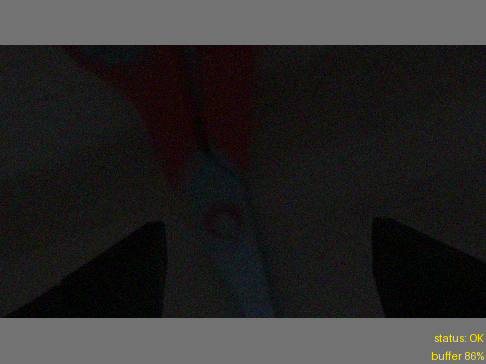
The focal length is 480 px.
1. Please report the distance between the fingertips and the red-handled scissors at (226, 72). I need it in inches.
Measured from the fingertips, the red-handled scissors at (226, 72) is 1.6 inches away.
